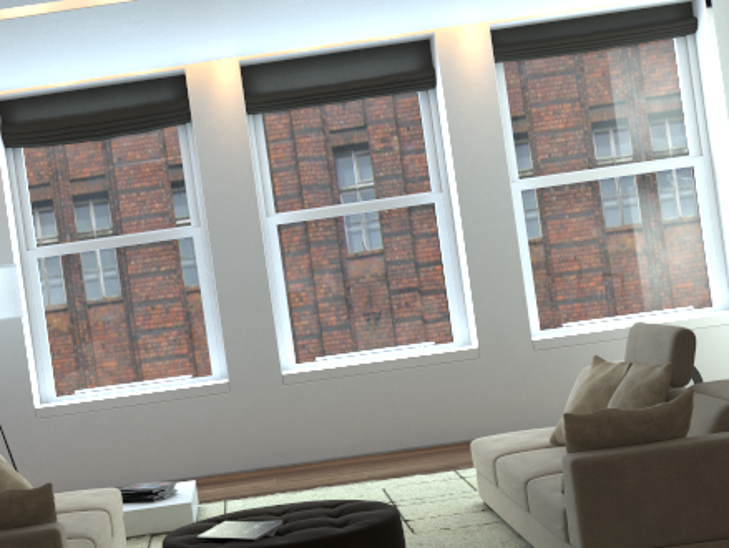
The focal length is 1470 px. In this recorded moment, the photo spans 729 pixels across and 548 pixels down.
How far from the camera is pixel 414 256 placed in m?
11.2

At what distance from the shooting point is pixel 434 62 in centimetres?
1112

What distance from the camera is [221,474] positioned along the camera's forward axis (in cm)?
1079

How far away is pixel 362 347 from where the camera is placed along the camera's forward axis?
11205mm

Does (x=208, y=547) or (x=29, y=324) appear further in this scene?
(x=29, y=324)

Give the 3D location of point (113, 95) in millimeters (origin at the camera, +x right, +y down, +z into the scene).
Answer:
(-1887, -1349, 10985)

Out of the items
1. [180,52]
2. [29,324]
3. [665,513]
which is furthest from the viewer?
[29,324]

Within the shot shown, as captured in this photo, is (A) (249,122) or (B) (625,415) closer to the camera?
(B) (625,415)

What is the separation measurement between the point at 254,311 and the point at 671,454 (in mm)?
5454

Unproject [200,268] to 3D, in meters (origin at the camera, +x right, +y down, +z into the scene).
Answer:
(-1.24, -0.04, 11.09)

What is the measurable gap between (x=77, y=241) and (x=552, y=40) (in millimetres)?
3862

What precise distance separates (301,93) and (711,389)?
5.30m

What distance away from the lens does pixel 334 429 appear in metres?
10.8

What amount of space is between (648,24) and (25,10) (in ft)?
17.3

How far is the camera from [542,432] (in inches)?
315

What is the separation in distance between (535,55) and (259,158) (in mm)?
2190

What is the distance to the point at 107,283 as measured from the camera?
11.0 metres

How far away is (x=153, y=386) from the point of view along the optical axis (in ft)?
36.3

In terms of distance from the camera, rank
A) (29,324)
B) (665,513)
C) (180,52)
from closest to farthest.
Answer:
1. (665,513)
2. (180,52)
3. (29,324)

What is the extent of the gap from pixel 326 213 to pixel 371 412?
154cm

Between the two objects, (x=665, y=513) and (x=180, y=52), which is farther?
(x=180, y=52)

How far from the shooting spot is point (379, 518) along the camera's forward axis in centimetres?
622

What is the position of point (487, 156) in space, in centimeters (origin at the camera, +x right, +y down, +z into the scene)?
(88, -85, 1095)
